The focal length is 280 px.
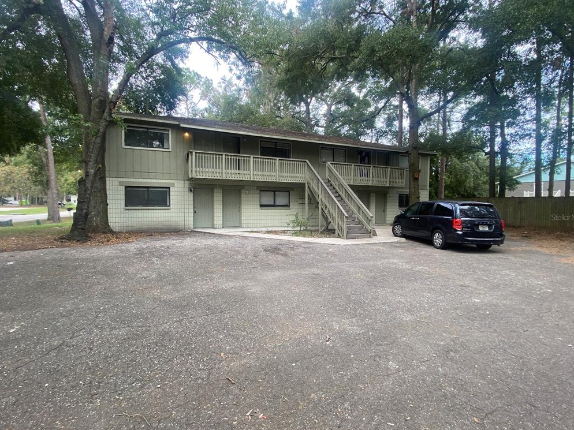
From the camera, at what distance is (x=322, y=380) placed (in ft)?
7.72

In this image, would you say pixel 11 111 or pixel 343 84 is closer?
pixel 11 111

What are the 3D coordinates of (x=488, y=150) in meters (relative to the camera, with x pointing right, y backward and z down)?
(15.06, -21.12, -4.84)

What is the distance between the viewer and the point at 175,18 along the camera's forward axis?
10.9m

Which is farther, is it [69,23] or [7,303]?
[69,23]

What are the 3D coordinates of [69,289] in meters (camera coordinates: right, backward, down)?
(-3.52, -4.65, 1.21)

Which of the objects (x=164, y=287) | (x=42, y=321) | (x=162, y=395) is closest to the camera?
(x=162, y=395)

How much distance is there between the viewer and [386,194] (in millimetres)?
19191

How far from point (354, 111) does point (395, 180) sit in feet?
35.3

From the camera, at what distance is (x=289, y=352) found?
279cm

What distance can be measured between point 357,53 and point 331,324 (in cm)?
1426

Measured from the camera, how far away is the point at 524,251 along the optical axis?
29.7ft

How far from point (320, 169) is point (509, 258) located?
35.6ft

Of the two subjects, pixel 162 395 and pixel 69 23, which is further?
pixel 69 23

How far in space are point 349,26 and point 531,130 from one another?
469 inches

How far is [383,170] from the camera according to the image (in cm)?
1762

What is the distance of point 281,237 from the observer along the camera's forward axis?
11.3 meters

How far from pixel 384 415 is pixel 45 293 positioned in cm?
511

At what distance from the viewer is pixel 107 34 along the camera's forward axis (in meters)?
10.4

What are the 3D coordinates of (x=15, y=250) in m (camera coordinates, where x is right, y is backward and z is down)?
(-7.30, -7.76, 0.97)

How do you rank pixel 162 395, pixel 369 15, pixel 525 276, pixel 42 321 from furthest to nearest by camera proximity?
pixel 369 15
pixel 525 276
pixel 42 321
pixel 162 395

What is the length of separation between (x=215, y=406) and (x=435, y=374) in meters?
1.84

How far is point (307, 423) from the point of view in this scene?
1.89 metres
